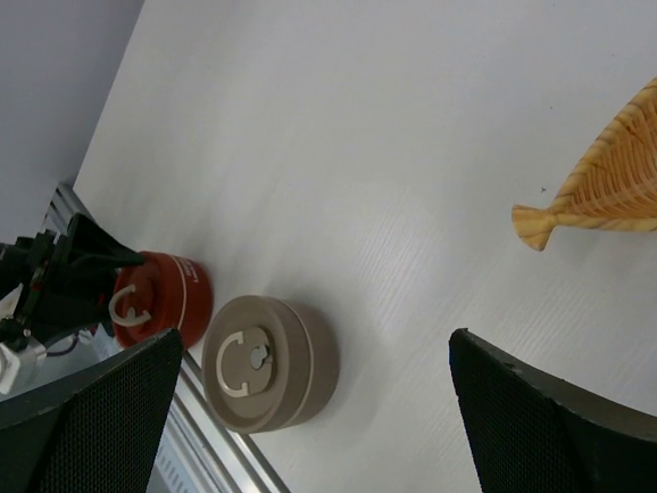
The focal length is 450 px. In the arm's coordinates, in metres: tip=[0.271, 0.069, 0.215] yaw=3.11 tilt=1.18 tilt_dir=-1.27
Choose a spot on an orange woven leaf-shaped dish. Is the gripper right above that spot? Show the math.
Orange woven leaf-shaped dish: at (626, 187)
Spot straight below the gripper: (494, 352)
Offset right in the image ≈ 0.089 m
Offset up in the image ≈ 0.093 m
Image right, in the arm's axes = (cos(yaw), sin(yaw)) = (cos(3.11), sin(3.11)) = (-1.000, 0.032)
Image up, in the arm's axes = (-sin(yaw), cos(yaw)) = (-0.032, -1.000)
Move = offset right · image right + offset up · image up = 0.089 · (-1.000, 0.032) + 0.093 · (-0.032, -1.000) = (-0.092, -0.090) m
Goal = tip + move = (0.271, 0.069) + (-0.092, -0.090) = (0.179, -0.021) m
Length of the move = √((-0.092)² + (-0.090)²) = 0.129 m
Lined up (within 0.02 m)? 0.129 ≥ 0.02, so no
